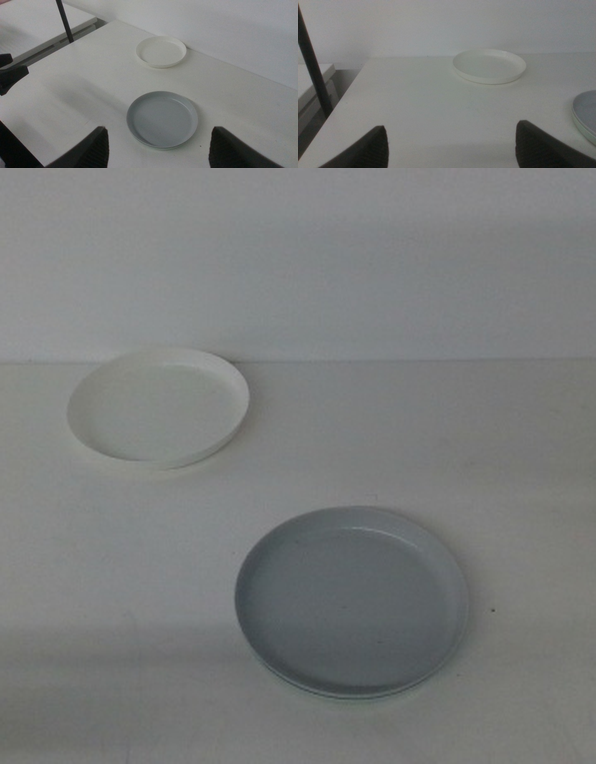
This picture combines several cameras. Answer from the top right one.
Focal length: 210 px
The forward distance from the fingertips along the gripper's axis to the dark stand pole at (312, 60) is 291 millimetres.
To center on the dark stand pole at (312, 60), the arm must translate left.
